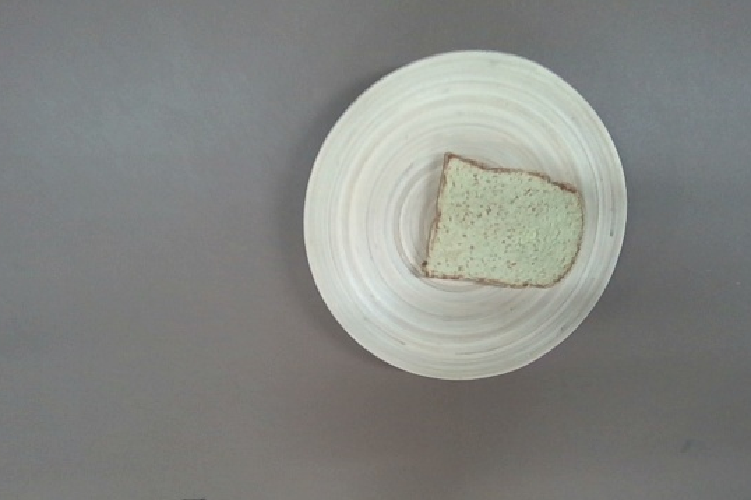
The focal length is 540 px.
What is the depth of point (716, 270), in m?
0.586
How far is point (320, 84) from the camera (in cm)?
49.3
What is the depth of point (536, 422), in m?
0.624
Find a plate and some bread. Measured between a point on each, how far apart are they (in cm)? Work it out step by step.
Plate: pixel (496, 108), depth ≈ 48.7 cm
Bread: pixel (507, 229), depth ≈ 51.6 cm
Offset in the image plane ≈ 10.6 cm
Depth offset = 51.6 − 48.7 = 2.9 cm
Distance = √(offset in the image plane² + depth offset²) = √(10.6² + 2.9²) = 11.0 cm
